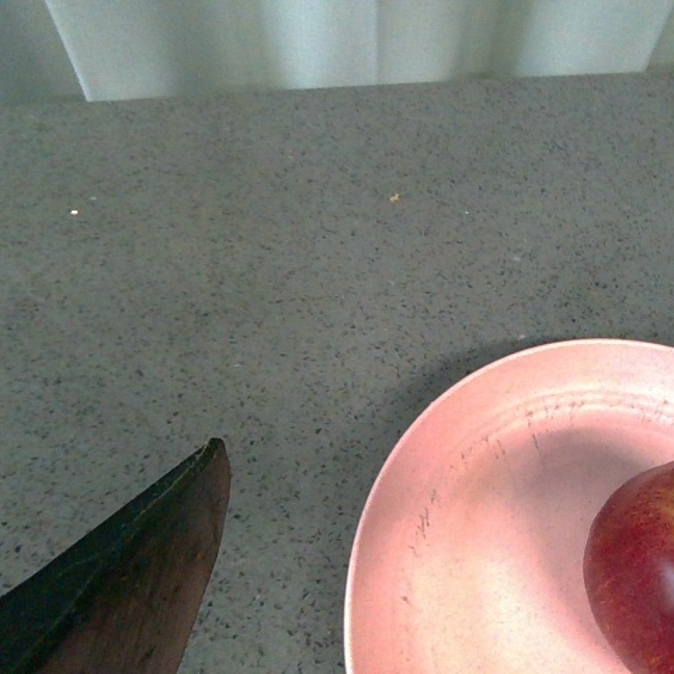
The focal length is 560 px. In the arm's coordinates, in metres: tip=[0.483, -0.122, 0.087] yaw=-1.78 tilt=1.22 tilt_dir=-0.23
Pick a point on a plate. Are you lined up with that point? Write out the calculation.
Plate: pixel (490, 490)
Spot straight below the gripper: (396, 633)
Offset right in the image ≈ 0.040 m
Offset up in the image ≈ 0.058 m
Image right, in the arm's axes = (cos(yaw), sin(yaw)) = (cos(-1.78), sin(-1.78)) = (-0.208, -0.978)
Image up, in the arm's axes = (-sin(yaw), cos(yaw)) = (0.978, -0.208)
Move = offset right × image right + offset up × image up = 0.040 × (-0.208, -0.978) + 0.058 × (0.978, -0.208) = (0.048, -0.051) m
Target = tip + move = (0.483, -0.122) + (0.048, -0.051) = (0.531, -0.173) m
Length of the move = √(0.048² + (-0.051)²) = 0.070 m
Lined up (within 0.02 m)? 0.070 ≥ 0.02, so no
